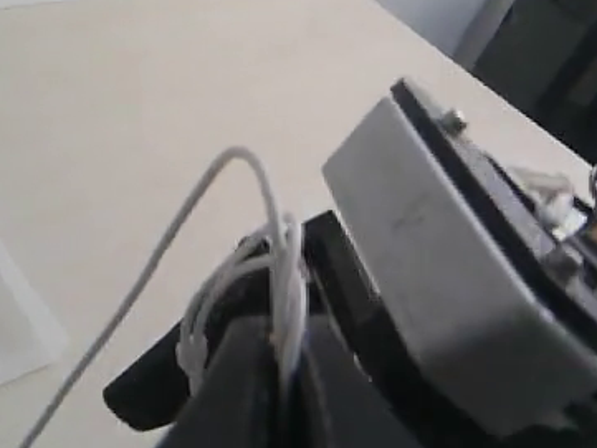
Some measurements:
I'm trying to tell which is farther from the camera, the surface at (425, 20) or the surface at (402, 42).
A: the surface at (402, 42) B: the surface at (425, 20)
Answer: B
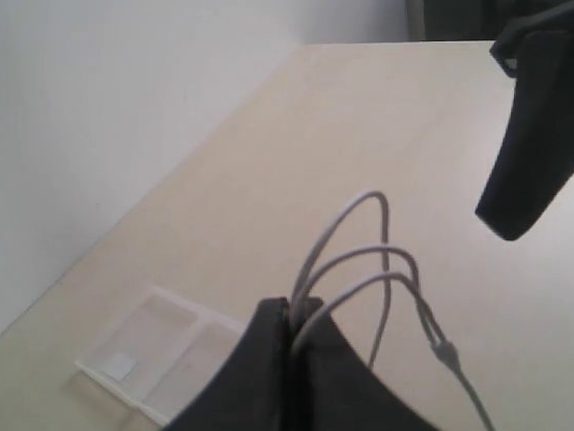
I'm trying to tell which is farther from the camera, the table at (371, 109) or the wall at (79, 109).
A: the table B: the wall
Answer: A
